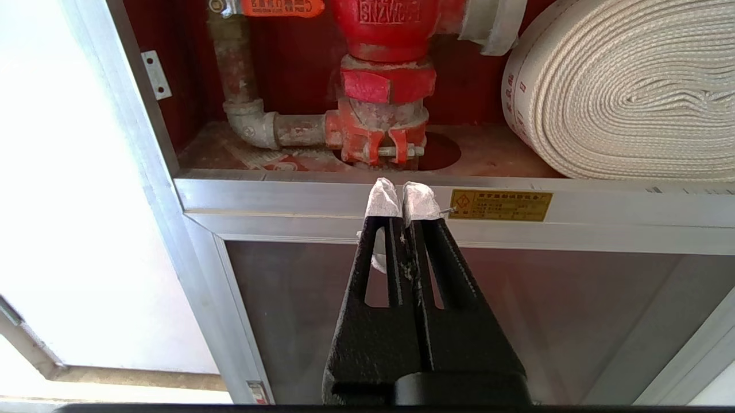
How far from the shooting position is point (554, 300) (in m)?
0.43

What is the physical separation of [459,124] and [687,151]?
236mm

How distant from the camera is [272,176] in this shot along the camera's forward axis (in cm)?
35.9

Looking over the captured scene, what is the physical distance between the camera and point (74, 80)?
1.729 ft

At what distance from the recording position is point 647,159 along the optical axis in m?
0.35

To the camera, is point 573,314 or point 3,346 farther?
point 3,346

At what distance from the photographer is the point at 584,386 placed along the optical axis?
0.54 m

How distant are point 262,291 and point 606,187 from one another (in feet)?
1.25

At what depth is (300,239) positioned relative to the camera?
0.39 metres

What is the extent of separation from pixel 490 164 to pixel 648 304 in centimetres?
24.8

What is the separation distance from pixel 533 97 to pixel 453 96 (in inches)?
5.72

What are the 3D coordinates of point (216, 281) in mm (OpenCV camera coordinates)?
(-182, 87, 438)

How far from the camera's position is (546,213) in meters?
0.35

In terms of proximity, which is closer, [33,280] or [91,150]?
[91,150]

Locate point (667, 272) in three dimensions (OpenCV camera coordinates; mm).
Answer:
(317, 68, 392)

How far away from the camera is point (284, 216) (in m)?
0.37

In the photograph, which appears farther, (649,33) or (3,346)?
(3,346)

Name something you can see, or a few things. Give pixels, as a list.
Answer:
- fire hydrant cabinet [363, 191]
